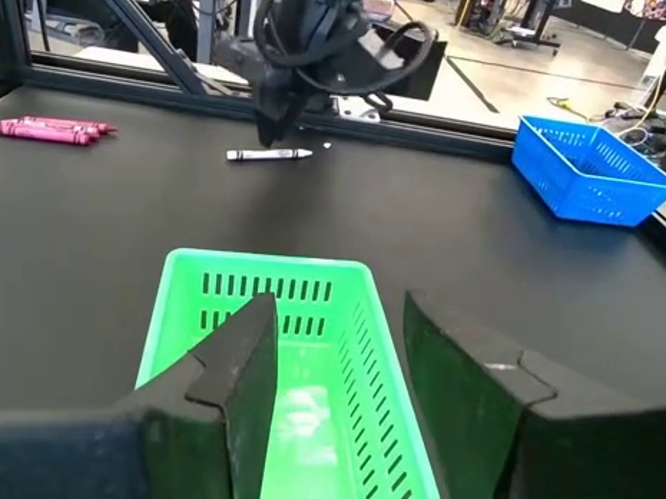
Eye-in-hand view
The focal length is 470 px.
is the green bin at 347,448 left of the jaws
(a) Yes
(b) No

b

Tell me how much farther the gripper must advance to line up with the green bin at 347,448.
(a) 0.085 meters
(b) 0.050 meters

a

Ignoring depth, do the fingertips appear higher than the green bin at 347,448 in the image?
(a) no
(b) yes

b

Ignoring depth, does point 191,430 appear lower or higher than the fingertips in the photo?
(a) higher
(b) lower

b

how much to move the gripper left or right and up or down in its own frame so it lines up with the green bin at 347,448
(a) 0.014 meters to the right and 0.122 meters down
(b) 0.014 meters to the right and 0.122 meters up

a

